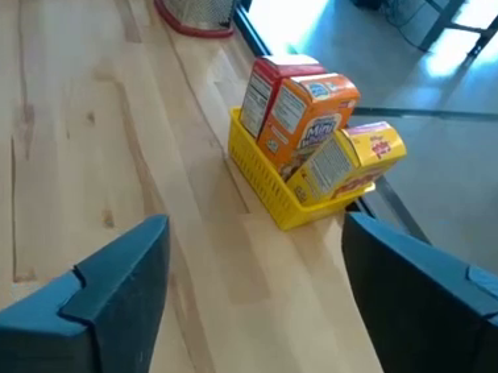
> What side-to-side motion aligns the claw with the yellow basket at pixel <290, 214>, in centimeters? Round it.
Right 6 centimeters
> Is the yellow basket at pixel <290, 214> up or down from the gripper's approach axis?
Down
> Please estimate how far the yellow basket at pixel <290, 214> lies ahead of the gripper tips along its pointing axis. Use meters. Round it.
0.30 meters
